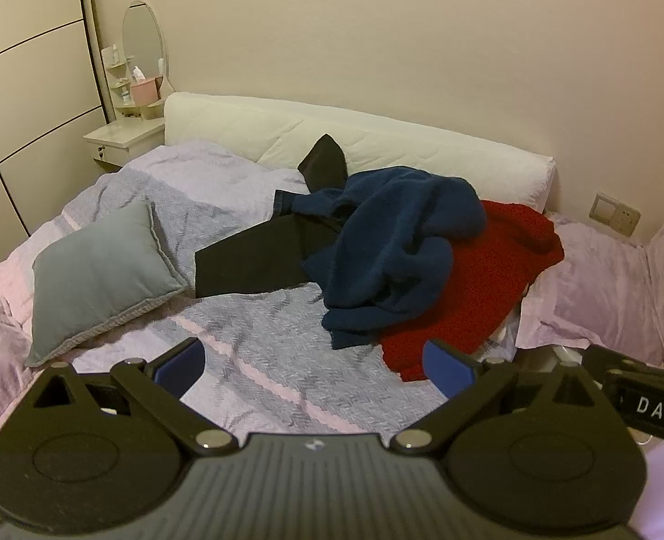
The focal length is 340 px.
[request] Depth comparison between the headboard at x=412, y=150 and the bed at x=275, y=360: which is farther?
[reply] headboard
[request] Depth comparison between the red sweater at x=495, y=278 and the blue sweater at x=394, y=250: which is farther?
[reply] red sweater
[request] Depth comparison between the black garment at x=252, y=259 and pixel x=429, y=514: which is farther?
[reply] black garment at x=252, y=259
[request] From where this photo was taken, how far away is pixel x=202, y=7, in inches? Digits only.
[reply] 39.7
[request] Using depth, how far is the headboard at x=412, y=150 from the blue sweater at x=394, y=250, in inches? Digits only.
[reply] 17.7
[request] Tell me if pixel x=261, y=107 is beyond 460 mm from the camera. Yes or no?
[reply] Yes.
